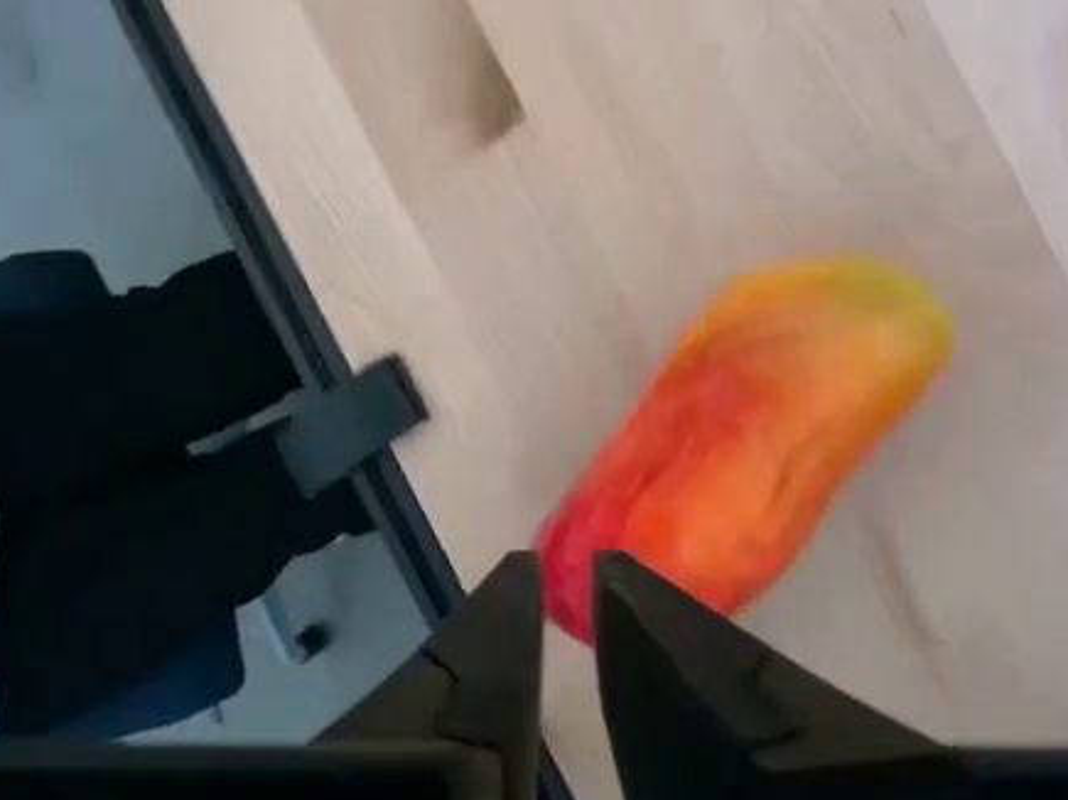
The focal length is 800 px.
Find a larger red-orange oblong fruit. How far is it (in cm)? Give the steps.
Position in the image: (752, 430)
Edge pixels: (650, 386), (818, 517)
Apparent size = sqrt((818 - 650)^2 + (517 - 386)^2) = 213 px
Physical size: about 4.7 cm
Depth = focal length * physical size / apparent size = 800 * 4.7 / 213 = 17.7 cm
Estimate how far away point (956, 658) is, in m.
0.207
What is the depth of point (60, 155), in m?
1.409
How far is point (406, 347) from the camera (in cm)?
25.4
